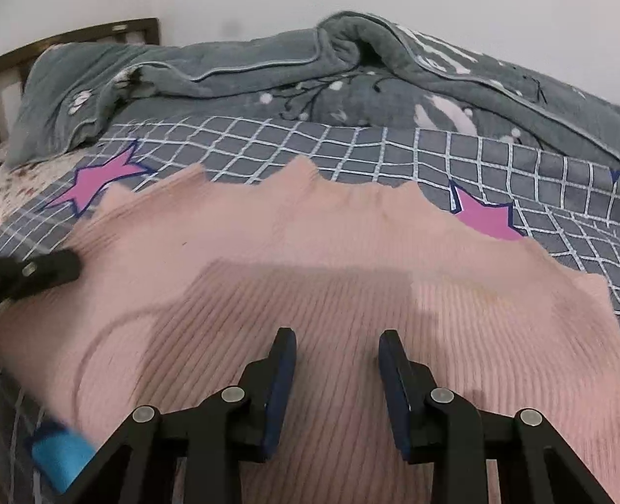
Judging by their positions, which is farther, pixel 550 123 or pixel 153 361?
pixel 550 123

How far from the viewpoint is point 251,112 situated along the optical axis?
430 mm

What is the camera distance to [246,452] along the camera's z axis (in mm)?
62

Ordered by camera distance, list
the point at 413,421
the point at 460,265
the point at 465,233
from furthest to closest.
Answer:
1. the point at 465,233
2. the point at 460,265
3. the point at 413,421

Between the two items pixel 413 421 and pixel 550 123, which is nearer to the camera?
pixel 413 421

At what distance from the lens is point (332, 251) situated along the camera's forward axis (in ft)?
0.603

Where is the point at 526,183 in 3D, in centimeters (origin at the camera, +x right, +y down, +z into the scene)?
(27.6, -9.2, 31.2)

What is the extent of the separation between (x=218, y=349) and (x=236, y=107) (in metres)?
0.422

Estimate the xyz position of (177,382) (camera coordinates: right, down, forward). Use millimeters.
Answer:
(-53, 50, 103)

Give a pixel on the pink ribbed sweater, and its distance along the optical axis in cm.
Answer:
(333, 281), 16.0 cm

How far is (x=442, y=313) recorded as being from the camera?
0.139 metres

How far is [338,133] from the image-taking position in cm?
40.1

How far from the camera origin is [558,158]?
285 mm

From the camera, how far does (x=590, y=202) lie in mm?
272

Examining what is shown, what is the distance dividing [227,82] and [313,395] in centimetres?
48.4

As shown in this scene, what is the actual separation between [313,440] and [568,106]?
21.66 inches

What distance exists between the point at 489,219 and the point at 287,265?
0.218 meters

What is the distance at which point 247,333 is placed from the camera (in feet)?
0.417
